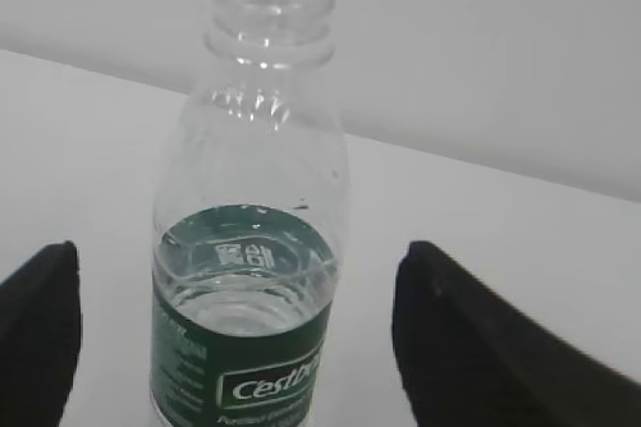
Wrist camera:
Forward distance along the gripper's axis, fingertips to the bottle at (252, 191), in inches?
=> 8.9 inches
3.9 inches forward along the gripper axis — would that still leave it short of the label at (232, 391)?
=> No
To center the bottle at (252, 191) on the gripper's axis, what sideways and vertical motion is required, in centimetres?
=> Right 1.5 centimetres / down 10.8 centimetres
